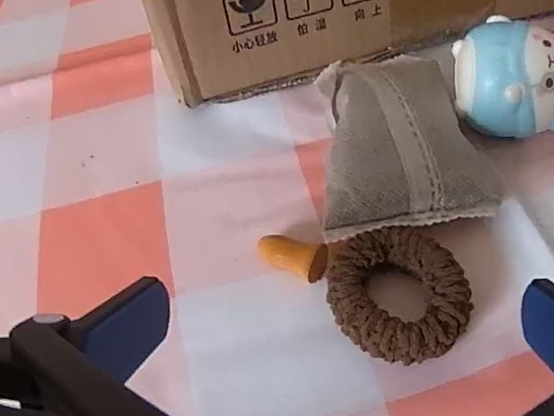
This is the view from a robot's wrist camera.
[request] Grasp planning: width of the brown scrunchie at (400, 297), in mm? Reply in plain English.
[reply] From the image, the width of the brown scrunchie at (400, 297) is estimated at 45 millimeters.
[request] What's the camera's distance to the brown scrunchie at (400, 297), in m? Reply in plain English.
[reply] The camera is separated from the brown scrunchie at (400, 297) by 0.173 meters.
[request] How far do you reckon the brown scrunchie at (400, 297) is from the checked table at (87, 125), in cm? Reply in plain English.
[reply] Straight-line distance, the brown scrunchie at (400, 297) to the checked table at (87, 125): 16.6 centimeters.
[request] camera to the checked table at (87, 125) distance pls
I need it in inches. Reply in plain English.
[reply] Along the camera's viewing axis, the checked table at (87, 125) is 9.7 inches out.
